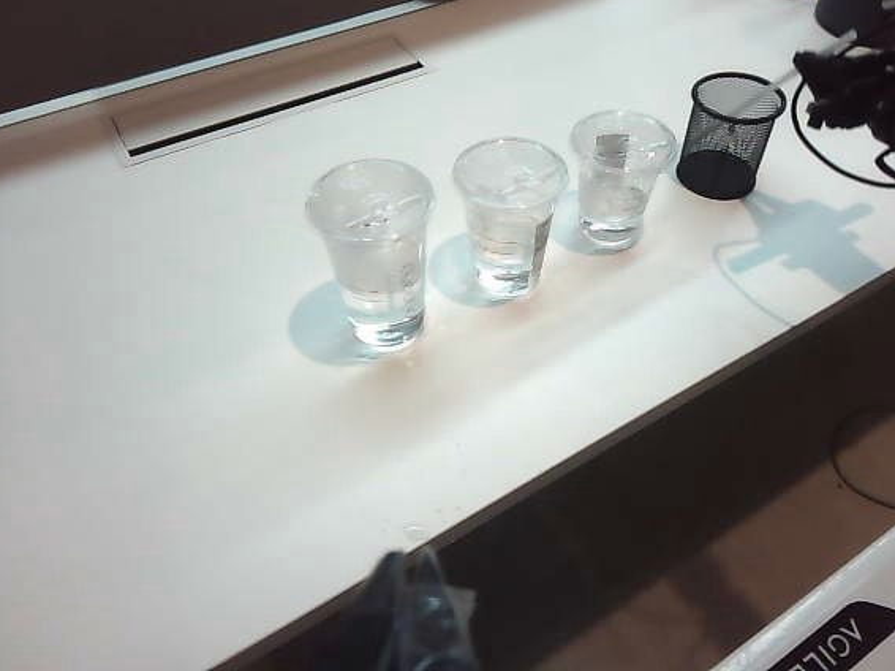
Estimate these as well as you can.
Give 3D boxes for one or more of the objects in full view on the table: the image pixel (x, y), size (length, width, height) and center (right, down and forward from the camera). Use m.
clear plastic cup: [370, 217], [0.088, 0.074, 0.150], [-0.057, -0.056, 0.590] m
clear plastic cup: [509, 189], [0.087, 0.073, 0.127], [0.055, -0.098, 0.635] m

